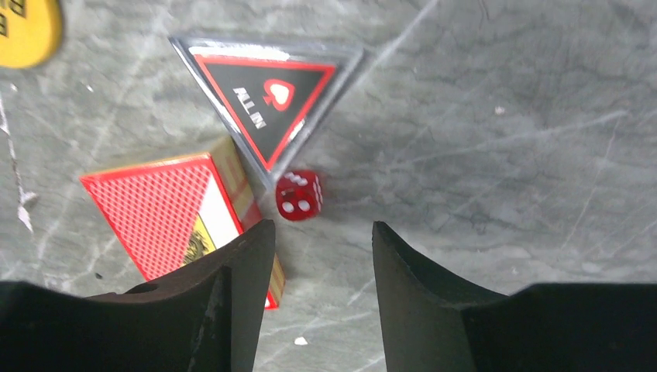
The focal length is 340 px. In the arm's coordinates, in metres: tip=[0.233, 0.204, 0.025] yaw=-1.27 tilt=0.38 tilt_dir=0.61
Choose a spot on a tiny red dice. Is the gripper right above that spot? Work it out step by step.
Tiny red dice: pixel (300, 199)
Where the gripper would land: (327, 205)
Offset right in the picture ≈ -0.010 m
Offset up in the picture ≈ 0.012 m
Picture right, in the arm's axes = (cos(yaw), sin(yaw)) = (cos(-1.27), sin(-1.27)) = (0.296, -0.955)
Picture up, in the arm's axes = (-sin(yaw), cos(yaw)) = (0.955, 0.296)
Move = offset right × picture right + offset up × picture up = -0.010 × (0.296, -0.955) + 0.012 × (0.955, 0.296) = (0.009, 0.013) m
Target = tip + move = (0.233, 0.204) + (0.009, 0.013) = (0.242, 0.217) m
Length of the move = √(0.009² + 0.013²) = 0.016 m
Lined up (within 0.02 m)? 0.016 < 0.02, so yes
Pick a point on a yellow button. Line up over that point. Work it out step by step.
Yellow button: pixel (30, 17)
Where the gripper would land: (327, 205)
Offset right in the picture ≈ -0.112 m
Offset up in the picture ≈ 0.083 m
Picture right, in the arm's axes = (cos(yaw), sin(yaw)) = (cos(-1.27), sin(-1.27)) = (0.296, -0.955)
Picture up, in the arm's axes = (-sin(yaw), cos(yaw)) = (0.955, 0.296)
Move = offset right × picture right + offset up × picture up = -0.112 × (0.296, -0.955) + 0.083 × (0.955, 0.296) = (0.046, 0.132) m
Target = tip + move = (0.233, 0.204) + (0.046, 0.132) = (0.279, 0.336) m
Length of the move = √(0.046² + 0.132²) = 0.140 m
Lined up before the move (within 0.02 m)? 0.140 ≥ 0.02, so no
